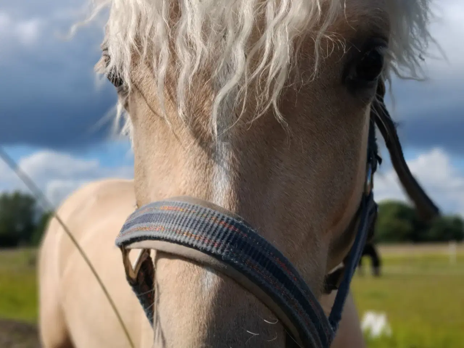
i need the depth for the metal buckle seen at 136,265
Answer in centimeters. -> 82 cm or so.
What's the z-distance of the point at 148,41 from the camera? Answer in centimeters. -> That's 78 cm.
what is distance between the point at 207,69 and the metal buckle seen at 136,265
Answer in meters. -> Straight line: 0.24 m.
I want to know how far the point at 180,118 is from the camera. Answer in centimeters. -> Roughly 75 cm.
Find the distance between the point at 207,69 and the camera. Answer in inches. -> Depth: 30 in.
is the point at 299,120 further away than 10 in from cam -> Yes
